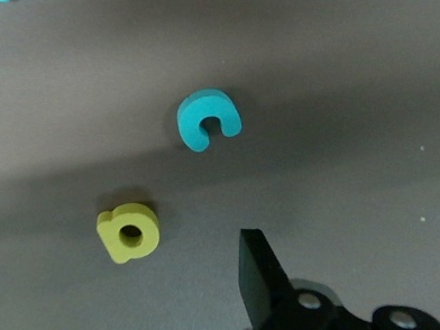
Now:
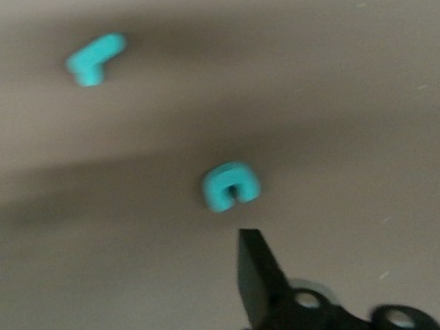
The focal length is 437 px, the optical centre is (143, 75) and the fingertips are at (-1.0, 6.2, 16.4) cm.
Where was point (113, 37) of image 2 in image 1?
out of view
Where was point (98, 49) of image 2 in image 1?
out of view
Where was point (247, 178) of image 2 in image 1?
[229, 106]
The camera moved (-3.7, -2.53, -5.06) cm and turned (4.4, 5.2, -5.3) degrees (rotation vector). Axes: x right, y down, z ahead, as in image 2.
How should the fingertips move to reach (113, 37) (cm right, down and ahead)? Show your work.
Match in image 1: out of view, so can't triangulate
Estimated depth: about 20.1 cm
Right of the camera = (x - centre x) * depth / focal length = (113 - 143) * 20.1 / 437 = -1.4 cm
Down from the camera = (y - centre y) * depth / focal length = (37 - 75) * 20.1 / 437 = -1.7 cm
From the fingertips = (right, down, depth) - fingertips = (-1.4, -1.7, 20.1) - (-1.0, 6.2, 16.4) = (-0.4, -7.9, 3.7) cm
Would closing now pinch that exact spot? no
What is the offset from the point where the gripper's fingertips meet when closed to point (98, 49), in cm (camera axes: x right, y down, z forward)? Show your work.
Match in image 1: out of view, so can't triangulate
Estimated depth: about 20.1 cm
Right of the camera = (x - centre x) * depth / focal length = (98 - 143) * 20.1 / 437 = -2.1 cm
Down from the camera = (y - centre y) * depth / focal length = (49 - 75) * 20.1 / 437 = -1.2 cm
From the fingertips = (right, down, depth) - fingertips = (-2.1, -1.2, 20.1) - (-1.0, 6.2, 16.4) = (-1.1, -7.4, 3.7) cm
Would closing now pinch that exact spot? no
